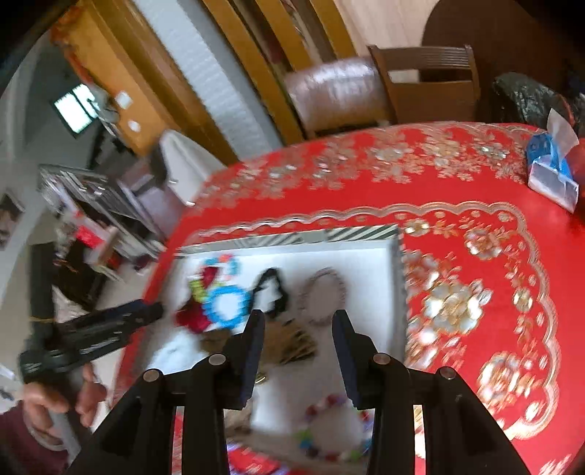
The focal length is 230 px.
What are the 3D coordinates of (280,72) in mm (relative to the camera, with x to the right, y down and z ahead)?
(-60, -795, 711)

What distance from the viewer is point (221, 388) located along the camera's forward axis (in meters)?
0.068

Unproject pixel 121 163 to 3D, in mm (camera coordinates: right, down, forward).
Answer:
(-2507, -1391, 2326)

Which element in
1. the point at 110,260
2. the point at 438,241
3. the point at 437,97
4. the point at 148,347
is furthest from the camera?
the point at 110,260

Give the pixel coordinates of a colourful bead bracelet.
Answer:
(329, 431)

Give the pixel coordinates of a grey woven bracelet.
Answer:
(324, 294)

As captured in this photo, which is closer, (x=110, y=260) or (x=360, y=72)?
(x=360, y=72)

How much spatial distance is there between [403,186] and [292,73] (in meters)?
0.704

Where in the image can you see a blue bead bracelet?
(229,305)

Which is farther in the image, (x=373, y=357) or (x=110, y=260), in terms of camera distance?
(x=110, y=260)

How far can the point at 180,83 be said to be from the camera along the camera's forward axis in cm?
66.6

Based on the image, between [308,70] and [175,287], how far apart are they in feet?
2.676

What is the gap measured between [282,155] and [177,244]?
29.8 cm

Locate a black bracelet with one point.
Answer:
[272, 291]

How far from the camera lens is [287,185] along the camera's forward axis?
0.382 meters

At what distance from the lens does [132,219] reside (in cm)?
183.0

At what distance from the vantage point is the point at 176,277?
12.87 inches

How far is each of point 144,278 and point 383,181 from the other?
232.3cm

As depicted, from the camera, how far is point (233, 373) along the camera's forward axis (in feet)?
0.245

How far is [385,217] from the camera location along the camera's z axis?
26.1cm

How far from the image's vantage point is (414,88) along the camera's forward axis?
0.494 m
